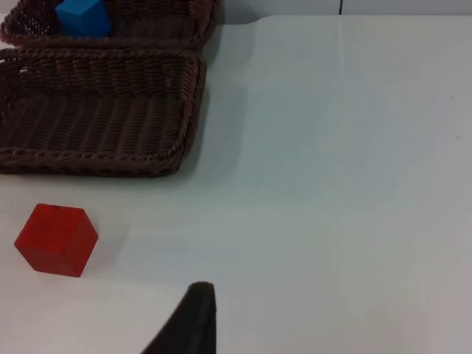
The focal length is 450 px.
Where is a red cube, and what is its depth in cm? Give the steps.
Position in the image: (55, 240)
Edges: (41, 271), (72, 207)
Apparent size = sqrt((72 - 41)**2 + (271 - 207)**2) = 71 px
Real size ~ 7.0 cm
Depth = focal length * real size / apparent size = 450 * 7.0 / 71 = 44.4 cm
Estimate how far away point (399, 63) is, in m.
0.625
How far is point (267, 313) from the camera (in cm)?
40.4
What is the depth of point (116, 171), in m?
0.489
